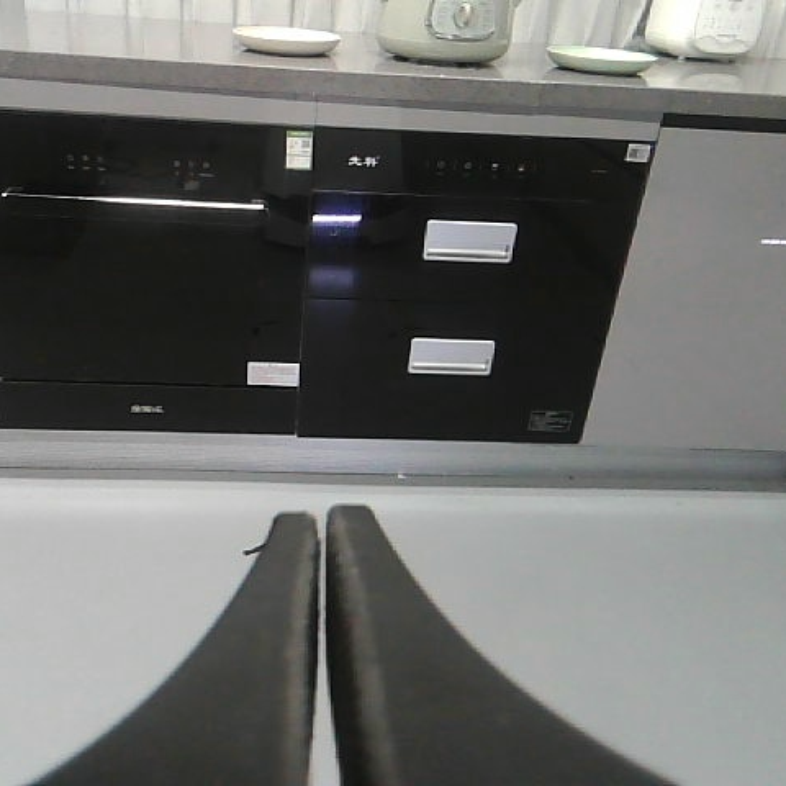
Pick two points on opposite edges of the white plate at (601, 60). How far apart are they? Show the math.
Physical size: about 17.4 cm
Edges: (548, 55), (649, 65)
Apparent size = sqrt((649 - 548)^2 + (65 - 55)^2) = 101 px
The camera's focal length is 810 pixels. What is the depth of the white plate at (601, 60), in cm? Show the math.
Depth = focal length * physical size / apparent size = 810 * 17.4 / 101 = 139.5 cm
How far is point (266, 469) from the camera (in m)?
1.666
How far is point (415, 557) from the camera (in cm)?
148.7
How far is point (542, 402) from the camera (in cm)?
162.4
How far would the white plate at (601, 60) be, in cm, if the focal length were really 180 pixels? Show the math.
Depth = focal length * physical size / apparent size = 180 * 17.4 / 101 = 31.0 cm
